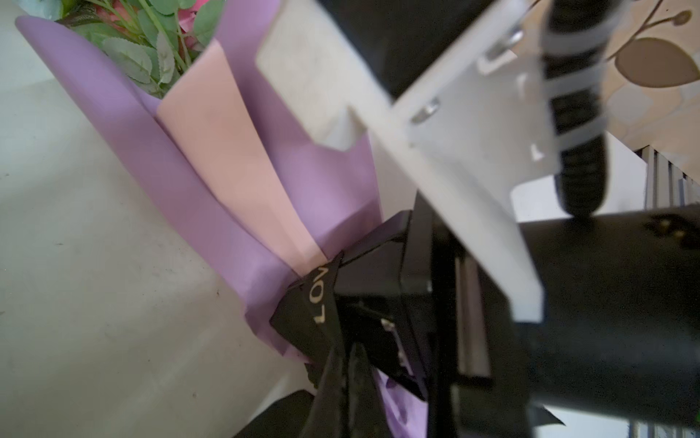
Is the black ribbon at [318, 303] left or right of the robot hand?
That's left.
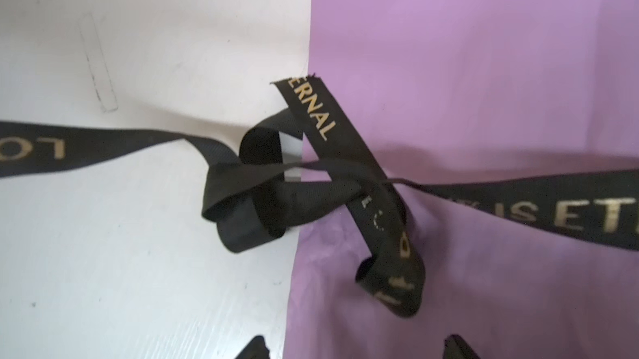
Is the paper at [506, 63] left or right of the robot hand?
That's right.
